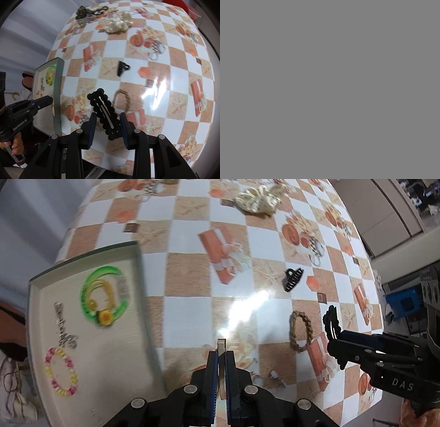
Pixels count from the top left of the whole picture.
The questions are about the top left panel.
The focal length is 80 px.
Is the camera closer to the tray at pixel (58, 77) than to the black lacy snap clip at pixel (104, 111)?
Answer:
No
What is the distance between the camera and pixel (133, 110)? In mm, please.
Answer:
190 mm
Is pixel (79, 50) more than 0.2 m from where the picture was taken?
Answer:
Yes
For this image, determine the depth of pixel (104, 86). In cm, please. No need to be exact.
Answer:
22 cm
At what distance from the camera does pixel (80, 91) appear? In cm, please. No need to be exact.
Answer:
24 cm
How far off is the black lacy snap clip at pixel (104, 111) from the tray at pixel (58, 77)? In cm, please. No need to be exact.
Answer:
23 cm
